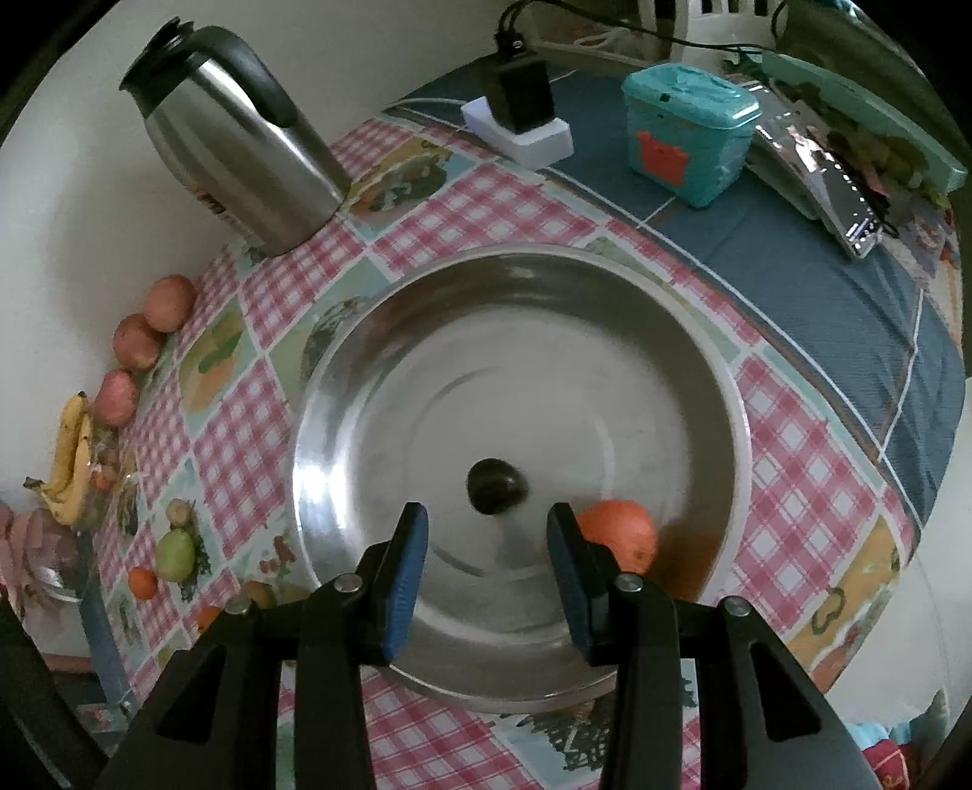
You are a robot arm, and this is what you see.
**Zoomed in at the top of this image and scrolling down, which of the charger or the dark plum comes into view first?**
the charger

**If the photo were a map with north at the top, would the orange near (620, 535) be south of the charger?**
yes

